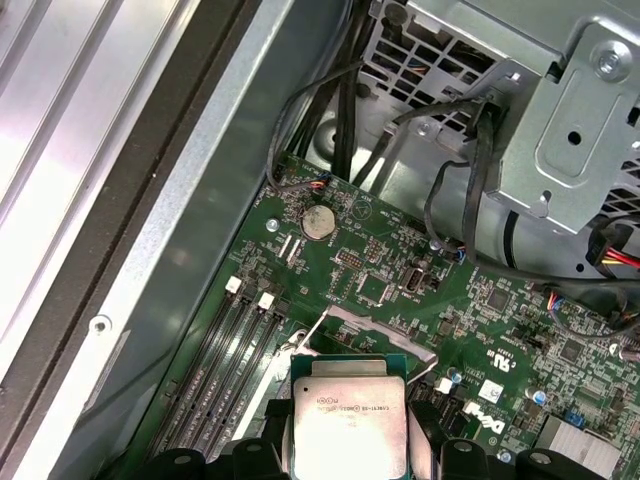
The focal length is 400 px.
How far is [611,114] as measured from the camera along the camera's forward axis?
0.539 ft

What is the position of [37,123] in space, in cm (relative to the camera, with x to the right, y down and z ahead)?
(-18.3, -8.0, 25.5)

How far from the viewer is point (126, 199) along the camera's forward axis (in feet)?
0.29

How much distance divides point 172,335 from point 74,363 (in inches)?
4.99

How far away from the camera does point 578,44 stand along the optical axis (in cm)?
16.3

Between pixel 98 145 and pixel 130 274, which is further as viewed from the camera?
pixel 98 145

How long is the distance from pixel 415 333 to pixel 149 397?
166 mm

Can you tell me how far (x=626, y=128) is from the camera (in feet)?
0.54

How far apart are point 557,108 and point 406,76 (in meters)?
0.08

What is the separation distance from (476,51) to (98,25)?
23.7 cm

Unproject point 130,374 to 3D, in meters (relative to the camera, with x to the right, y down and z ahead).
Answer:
(-0.079, 0.054, 0.165)

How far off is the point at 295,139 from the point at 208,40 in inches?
6.49

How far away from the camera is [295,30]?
0.16 metres

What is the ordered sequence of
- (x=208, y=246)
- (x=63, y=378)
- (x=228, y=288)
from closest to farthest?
(x=63, y=378), (x=208, y=246), (x=228, y=288)

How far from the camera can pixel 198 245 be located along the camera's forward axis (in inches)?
6.69

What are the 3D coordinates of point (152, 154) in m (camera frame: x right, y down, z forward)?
(-0.037, -0.021, 0.089)

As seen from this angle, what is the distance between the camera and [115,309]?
0.295 feet

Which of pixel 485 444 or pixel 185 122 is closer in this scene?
pixel 185 122

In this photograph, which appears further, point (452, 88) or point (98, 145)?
point (98, 145)

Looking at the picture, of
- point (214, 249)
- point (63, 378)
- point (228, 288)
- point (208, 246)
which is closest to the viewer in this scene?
point (63, 378)

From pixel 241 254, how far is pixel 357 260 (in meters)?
0.07

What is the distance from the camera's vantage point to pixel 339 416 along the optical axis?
148 millimetres

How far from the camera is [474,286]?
246 millimetres
